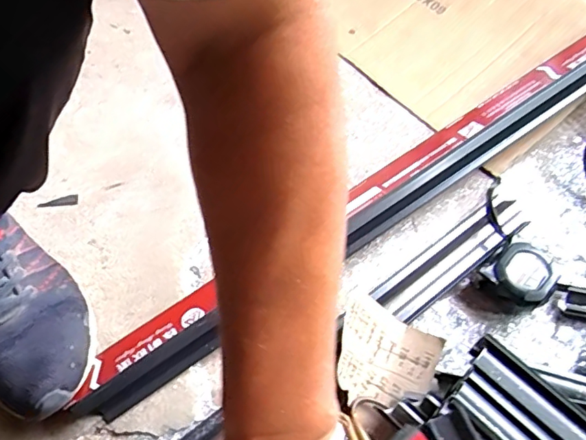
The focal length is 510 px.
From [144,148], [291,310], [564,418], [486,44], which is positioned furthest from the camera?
[486,44]

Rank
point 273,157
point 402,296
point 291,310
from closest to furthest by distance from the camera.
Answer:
point 273,157 → point 291,310 → point 402,296

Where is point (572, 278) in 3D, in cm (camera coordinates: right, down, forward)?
(30.4, 6.4, 55.0)

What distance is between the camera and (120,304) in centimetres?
50.7

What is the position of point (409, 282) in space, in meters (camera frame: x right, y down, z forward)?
(0.122, 0.066, 0.529)

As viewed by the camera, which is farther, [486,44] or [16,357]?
[486,44]

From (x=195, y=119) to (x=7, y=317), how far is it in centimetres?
29.6

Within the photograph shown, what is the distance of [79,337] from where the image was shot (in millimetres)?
458

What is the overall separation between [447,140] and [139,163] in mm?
357

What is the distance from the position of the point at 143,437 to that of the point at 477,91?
56.7 centimetres

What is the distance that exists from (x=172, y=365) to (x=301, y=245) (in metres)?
0.273

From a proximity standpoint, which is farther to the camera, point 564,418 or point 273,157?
point 564,418

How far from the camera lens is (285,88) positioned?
228 millimetres

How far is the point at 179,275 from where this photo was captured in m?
0.526

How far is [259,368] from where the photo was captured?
26.7cm

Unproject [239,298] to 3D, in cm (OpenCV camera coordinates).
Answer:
(-2.9, 4.2, 27.0)

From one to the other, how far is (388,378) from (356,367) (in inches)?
1.64

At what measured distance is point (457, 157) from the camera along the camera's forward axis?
0.557 meters

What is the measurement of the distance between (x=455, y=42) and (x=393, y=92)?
0.410 ft

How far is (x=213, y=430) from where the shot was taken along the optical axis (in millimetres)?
442

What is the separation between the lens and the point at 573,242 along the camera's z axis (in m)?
0.572

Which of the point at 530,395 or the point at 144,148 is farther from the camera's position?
the point at 144,148

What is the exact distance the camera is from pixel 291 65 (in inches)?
8.88
